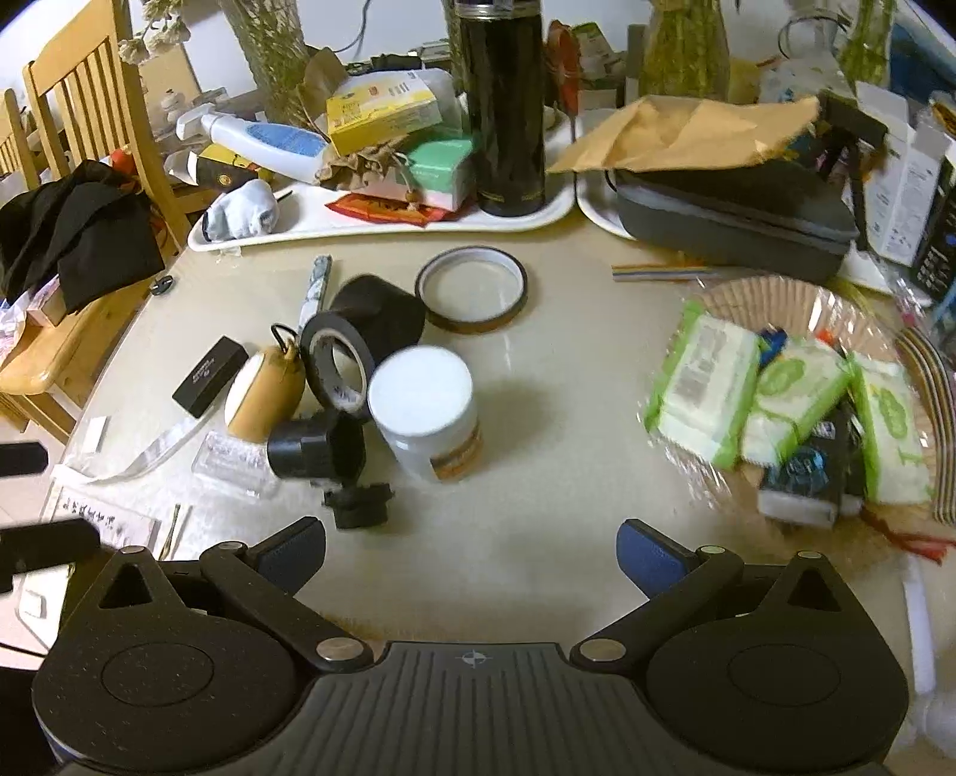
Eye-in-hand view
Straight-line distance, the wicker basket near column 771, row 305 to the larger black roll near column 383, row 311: 28.0 cm.
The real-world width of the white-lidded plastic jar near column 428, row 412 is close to 5.1 cm.
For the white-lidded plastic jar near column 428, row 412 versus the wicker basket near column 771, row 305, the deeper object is the wicker basket.
